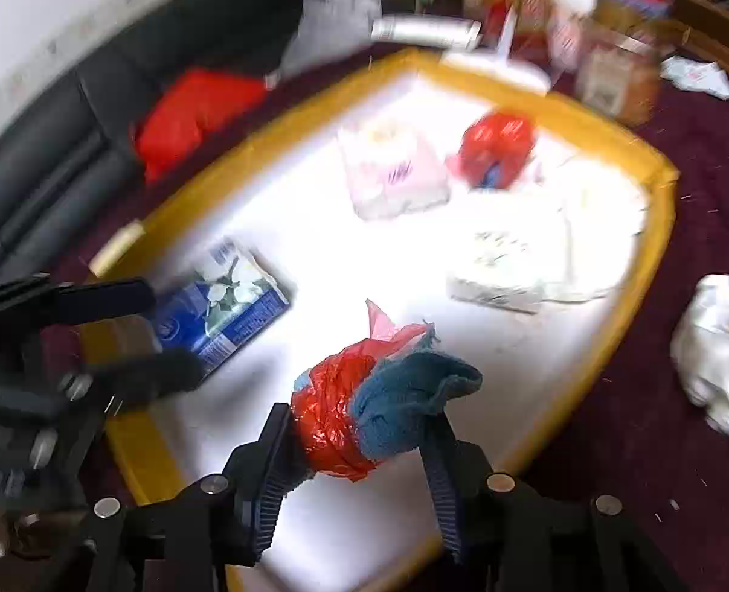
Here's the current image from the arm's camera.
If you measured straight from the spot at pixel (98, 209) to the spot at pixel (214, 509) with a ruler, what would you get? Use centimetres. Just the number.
104.6
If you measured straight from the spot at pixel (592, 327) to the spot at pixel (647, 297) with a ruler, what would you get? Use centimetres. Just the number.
4.9
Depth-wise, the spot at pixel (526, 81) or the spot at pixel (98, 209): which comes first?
spot at pixel (526, 81)
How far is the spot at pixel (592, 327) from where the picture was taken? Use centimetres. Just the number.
16.0
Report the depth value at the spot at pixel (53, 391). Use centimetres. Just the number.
8.0
